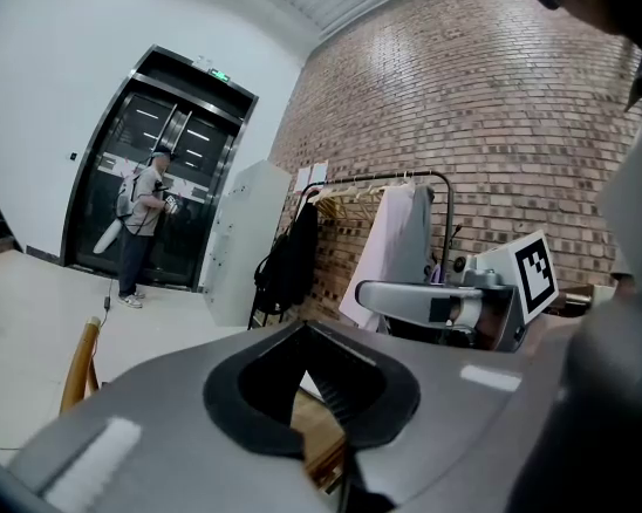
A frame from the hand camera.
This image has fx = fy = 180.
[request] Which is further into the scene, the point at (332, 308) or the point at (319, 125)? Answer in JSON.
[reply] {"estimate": "point at (319, 125)"}
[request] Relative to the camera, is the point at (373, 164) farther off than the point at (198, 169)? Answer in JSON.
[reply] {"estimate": false}
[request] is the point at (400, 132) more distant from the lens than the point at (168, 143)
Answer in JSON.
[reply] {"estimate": false}
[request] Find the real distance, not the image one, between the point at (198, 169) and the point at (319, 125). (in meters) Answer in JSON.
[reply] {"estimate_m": 1.78}
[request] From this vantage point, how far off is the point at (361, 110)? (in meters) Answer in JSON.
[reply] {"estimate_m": 1.33}
